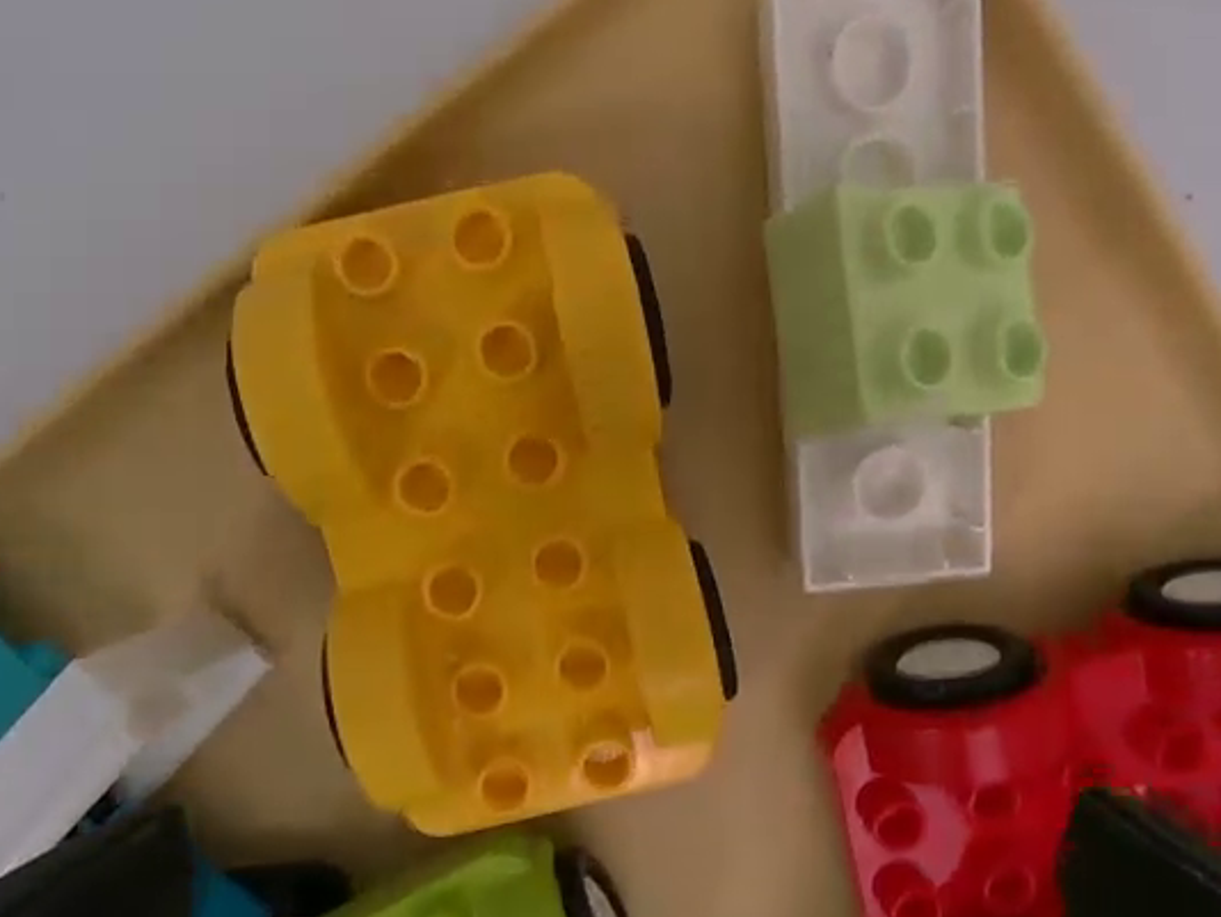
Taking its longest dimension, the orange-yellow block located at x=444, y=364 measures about 92 millimeters.
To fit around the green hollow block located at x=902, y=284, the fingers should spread 38 millimeters.
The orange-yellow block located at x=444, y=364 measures 51 millimeters across.
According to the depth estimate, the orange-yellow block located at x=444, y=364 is 129 millimeters from the camera.
